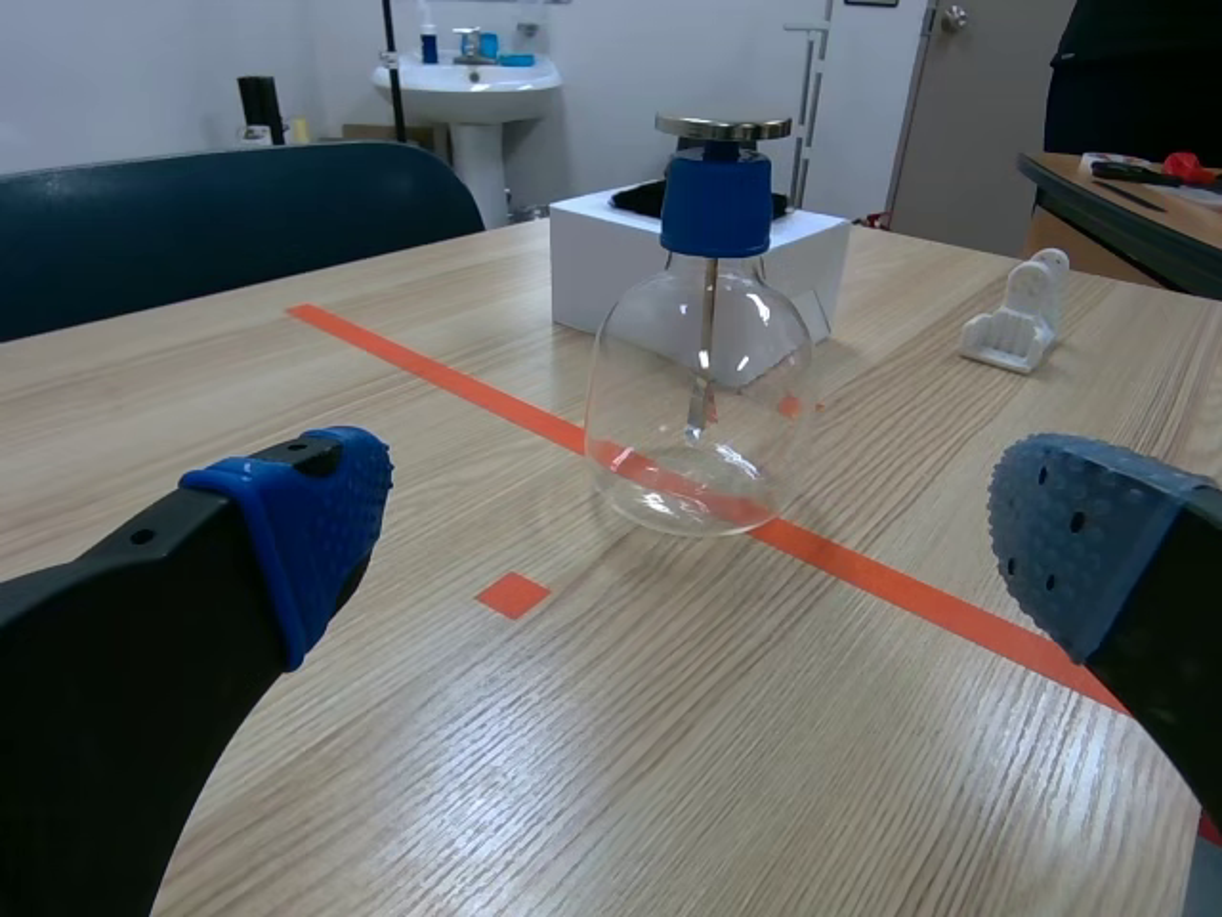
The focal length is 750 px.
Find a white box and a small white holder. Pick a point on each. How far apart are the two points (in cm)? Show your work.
White box: pixel (608, 249), depth ≈ 45.3 cm
Small white holder: pixel (1012, 339), depth ≈ 47.4 cm
Difference in the image plane ≈ 26.1 cm
Depth difference = 47.4 - 45.3 = 2.1 cm
Straight-line distance = sqrt(difference in the image plane^2 + depth difference^2) = sqrt(26.1^2 + 2.1^2) = 26.2 cm
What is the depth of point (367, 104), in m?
2.299
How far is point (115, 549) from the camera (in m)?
0.071
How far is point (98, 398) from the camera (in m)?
0.387
